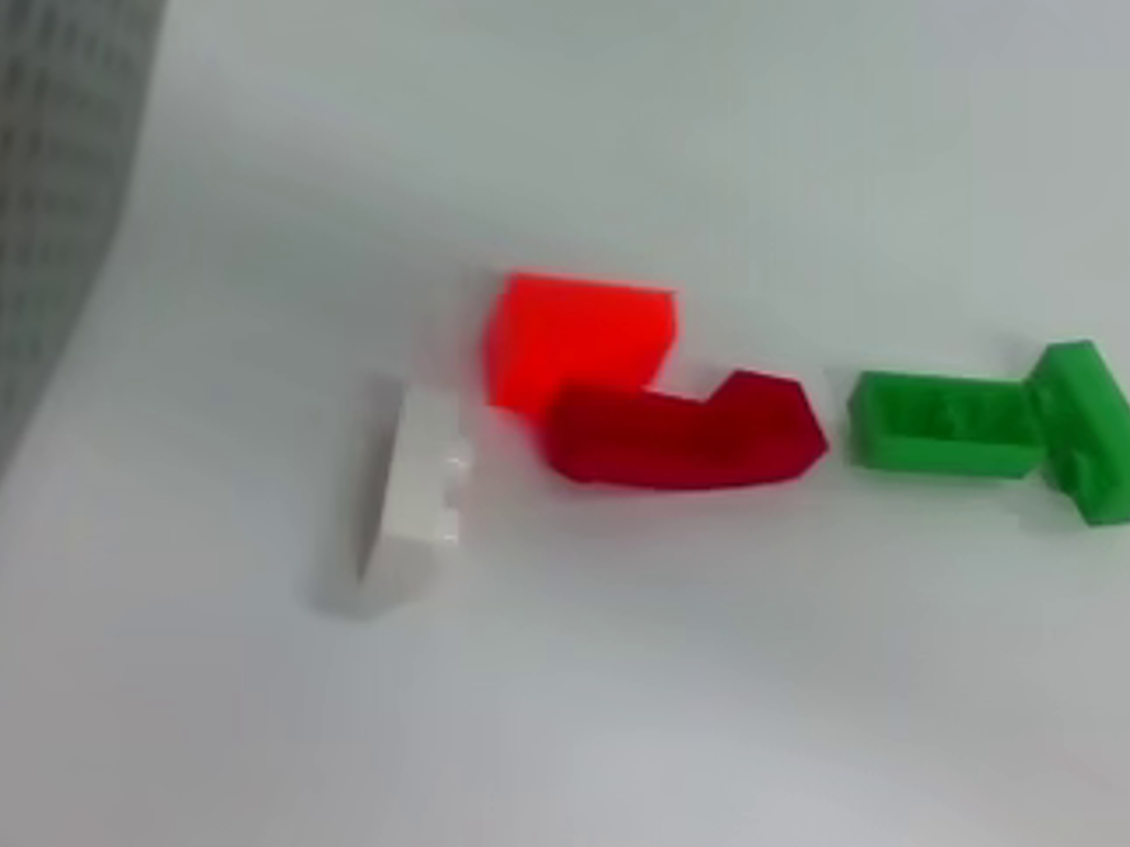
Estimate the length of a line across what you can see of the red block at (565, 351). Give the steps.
Actual size ≈ 3.1 cm
Edge pixels: (484, 343), (662, 361)
Size in pixels = √((662 - 484)² + (361 - 343)²) = 179 px
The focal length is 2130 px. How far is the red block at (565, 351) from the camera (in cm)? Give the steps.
Distance from the camera = focal length · actual size / size in pixels = 2130 · 3.1 / 179 = 36.9 cm
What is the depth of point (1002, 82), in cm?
46.2
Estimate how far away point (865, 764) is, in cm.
33.5
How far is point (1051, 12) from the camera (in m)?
0.483
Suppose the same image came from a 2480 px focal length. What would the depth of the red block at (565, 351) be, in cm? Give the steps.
Distance from the camera = focal length · actual size / size in pixels = 2480 · 3.1 / 179 = 42.9 cm
